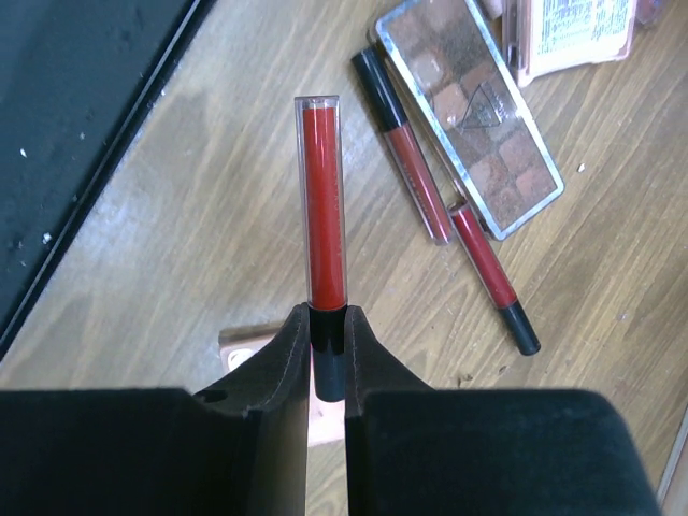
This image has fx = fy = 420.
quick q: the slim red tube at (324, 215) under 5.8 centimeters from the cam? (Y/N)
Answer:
N.
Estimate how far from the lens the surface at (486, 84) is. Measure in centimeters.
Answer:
Roughly 21.3 centimeters.
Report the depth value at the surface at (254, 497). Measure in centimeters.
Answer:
Roughly 6.2 centimeters.
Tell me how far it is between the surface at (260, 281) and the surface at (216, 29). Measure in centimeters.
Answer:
Roughly 11.7 centimeters.
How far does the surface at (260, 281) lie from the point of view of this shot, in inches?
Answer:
Roughly 8.4 inches.
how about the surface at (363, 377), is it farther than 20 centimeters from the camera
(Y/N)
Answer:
N.
